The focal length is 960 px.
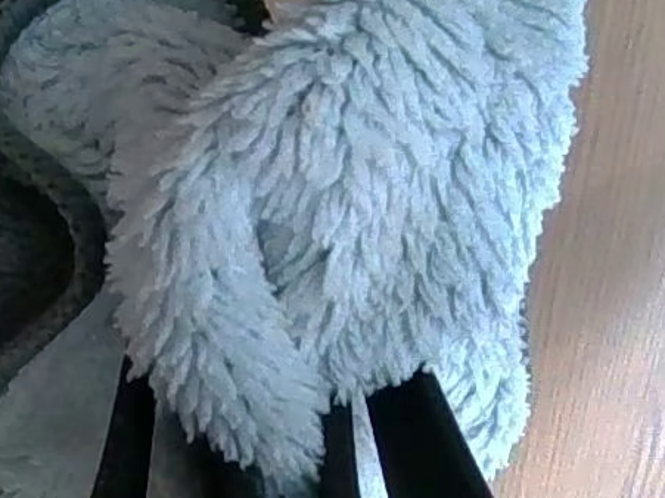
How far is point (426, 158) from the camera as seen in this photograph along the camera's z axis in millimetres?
101

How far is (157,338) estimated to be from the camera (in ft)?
0.30

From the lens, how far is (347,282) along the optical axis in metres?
0.10

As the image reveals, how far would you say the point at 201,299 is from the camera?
0.09 m

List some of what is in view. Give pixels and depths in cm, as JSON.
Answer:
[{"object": "cloth", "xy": [323, 183], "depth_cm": 9.6}]

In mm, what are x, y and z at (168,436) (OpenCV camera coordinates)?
(-17, 19, 96)

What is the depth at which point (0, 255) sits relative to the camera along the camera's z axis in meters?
0.13

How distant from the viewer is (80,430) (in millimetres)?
112

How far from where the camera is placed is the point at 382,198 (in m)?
0.10

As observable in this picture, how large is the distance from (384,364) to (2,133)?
6.0 cm

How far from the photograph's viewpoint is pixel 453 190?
0.10 metres

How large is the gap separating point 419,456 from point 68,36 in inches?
2.89

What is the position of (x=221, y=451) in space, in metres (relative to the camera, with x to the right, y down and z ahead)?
(-0.011, 0.020, 0.092)
